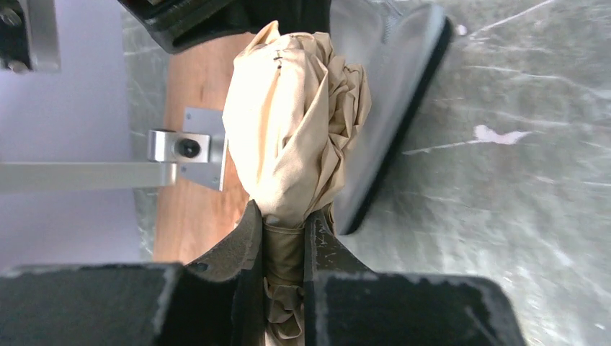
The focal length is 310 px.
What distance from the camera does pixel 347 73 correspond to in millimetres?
127

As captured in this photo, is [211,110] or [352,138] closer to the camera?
[352,138]

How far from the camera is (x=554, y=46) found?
0.649 feet

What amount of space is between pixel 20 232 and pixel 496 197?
2.008ft

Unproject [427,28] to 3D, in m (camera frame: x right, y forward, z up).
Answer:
(0.098, 0.246, 0.117)

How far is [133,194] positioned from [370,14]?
20.47 inches

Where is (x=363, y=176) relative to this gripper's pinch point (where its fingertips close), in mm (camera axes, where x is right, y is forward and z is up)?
(60, 135, 16)

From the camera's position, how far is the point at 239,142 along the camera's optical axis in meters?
0.117

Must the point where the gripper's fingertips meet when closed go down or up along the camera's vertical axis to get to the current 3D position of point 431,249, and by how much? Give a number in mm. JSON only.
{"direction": "down", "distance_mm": 42}

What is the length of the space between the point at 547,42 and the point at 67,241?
0.648 m

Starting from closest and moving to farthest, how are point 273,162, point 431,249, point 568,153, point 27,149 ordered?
point 273,162 → point 568,153 → point 431,249 → point 27,149

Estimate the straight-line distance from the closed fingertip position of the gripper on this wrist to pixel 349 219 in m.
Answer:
0.155

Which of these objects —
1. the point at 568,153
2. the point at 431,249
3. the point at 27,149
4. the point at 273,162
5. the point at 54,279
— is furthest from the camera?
the point at 27,149

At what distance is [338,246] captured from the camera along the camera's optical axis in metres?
0.093

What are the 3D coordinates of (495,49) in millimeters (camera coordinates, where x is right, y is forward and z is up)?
(135, 218, 89)

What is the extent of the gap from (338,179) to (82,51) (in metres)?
0.631

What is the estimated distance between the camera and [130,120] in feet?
1.912

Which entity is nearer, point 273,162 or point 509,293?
point 273,162

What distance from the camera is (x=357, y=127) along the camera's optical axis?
12.7 cm

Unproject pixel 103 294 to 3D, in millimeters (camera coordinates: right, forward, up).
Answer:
(-21, 32, -13)

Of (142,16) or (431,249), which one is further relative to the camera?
(431,249)

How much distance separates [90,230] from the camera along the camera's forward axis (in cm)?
52.4

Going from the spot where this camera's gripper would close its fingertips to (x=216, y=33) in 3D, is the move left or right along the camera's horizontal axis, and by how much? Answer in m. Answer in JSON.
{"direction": "left", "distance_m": 0.035}

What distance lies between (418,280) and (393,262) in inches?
9.95

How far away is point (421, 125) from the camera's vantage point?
25.1cm

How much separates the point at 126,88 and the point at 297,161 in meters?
0.607

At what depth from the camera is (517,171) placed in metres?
0.212
